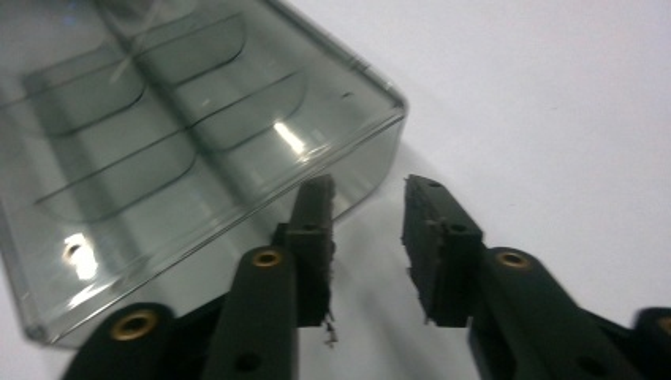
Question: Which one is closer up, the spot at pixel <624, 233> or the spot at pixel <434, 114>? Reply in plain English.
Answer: The spot at pixel <624, 233> sits closer.

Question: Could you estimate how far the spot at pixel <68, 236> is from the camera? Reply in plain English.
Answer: Around 6 inches.

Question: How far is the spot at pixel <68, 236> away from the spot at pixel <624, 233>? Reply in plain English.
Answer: I'd say 9 inches.

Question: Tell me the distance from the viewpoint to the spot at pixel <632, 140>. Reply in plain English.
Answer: Somewhere near 7 inches.

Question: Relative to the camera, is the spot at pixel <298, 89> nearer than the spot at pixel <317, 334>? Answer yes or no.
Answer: no

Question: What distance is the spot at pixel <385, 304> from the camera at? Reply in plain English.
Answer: I'd estimate 5 inches.

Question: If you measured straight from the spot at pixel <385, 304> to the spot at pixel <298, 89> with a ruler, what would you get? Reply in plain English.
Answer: The distance is about 5 inches.

